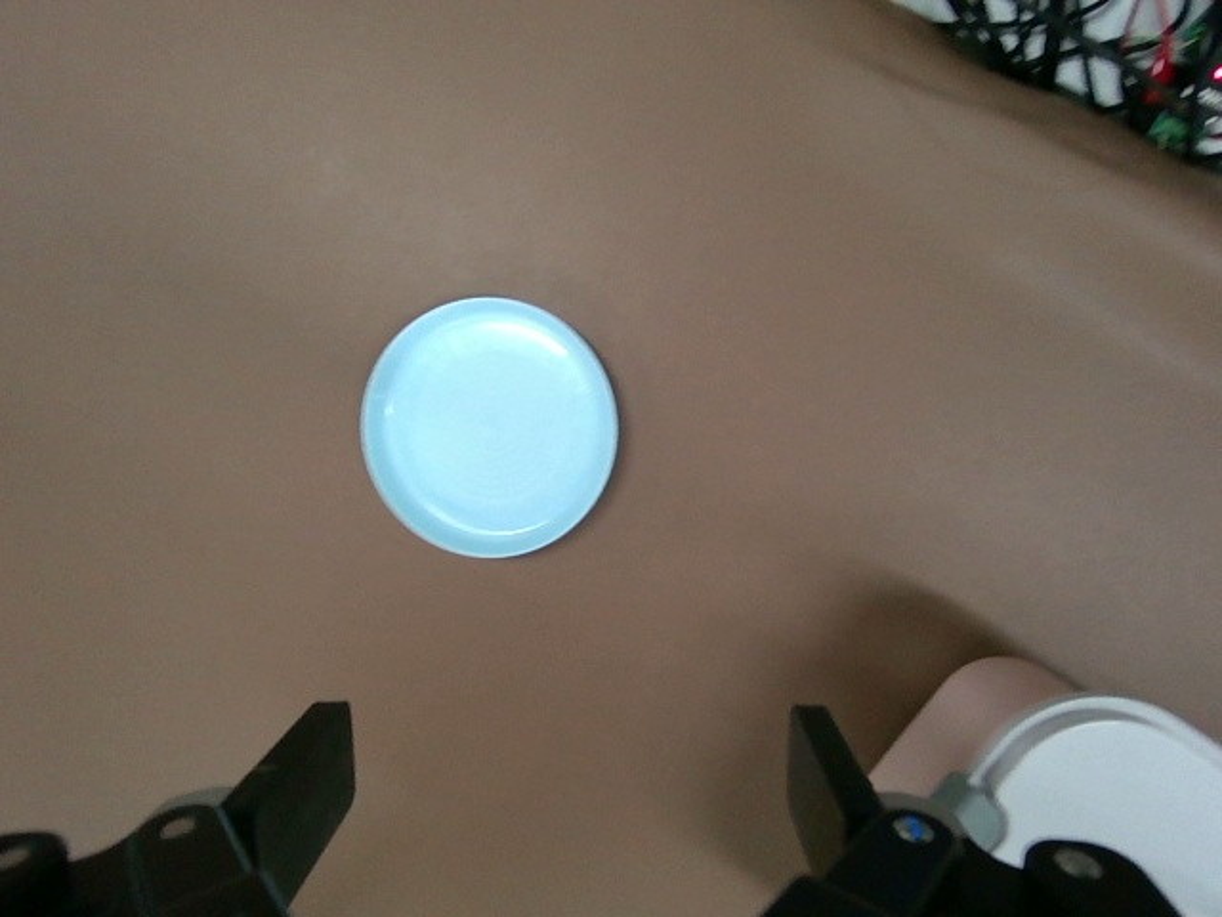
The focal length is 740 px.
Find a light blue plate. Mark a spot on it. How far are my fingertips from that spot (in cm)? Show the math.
Where the fingertips would meet: at (570, 746), depth: about 16.4 cm
Light blue plate: at (489, 428), depth: about 54.1 cm
Ahead = object depth - fingertip depth = 54.1 - 16.4 = 37.7 cm
Right of the fingertips: about -8.3 cm
Down from the fingertips: about -9.0 cm
Distance = sqrt(ahead^2 + right^2 + down^2) = sqrt(37.7^2 + (-8.3)^2 + (-9.0)^2) = 39.6 cm
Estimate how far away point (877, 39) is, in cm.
49.0
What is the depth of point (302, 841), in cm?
12.7
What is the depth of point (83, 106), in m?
0.554
